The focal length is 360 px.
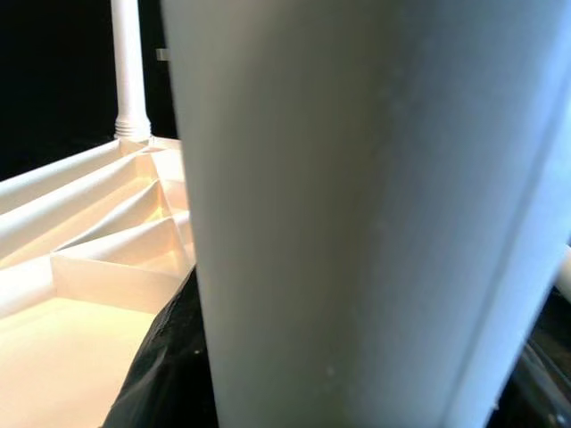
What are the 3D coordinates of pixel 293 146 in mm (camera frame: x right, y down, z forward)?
(1, -8, 47)

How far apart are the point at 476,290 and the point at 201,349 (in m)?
0.046

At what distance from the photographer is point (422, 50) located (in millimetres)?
41

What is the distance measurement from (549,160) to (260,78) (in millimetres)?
40

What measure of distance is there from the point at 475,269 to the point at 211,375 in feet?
0.158

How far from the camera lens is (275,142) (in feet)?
0.157

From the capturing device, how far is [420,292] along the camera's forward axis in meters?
0.052

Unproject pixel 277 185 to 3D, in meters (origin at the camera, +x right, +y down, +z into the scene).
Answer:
(-0.001, -0.003, 0.050)

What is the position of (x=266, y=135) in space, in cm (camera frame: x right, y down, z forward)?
(-0.3, -1.0, 4.8)

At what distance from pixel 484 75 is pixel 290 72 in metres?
0.023

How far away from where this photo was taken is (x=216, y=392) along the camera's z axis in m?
0.066

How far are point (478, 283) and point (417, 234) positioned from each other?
1.4 cm

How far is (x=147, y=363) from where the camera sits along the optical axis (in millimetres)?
62

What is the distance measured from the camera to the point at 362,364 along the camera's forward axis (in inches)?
2.28

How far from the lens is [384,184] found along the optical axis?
0.154 ft

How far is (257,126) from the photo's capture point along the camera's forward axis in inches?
1.88

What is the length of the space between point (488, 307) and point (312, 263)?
0.029m

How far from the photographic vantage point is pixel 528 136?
0.045 m
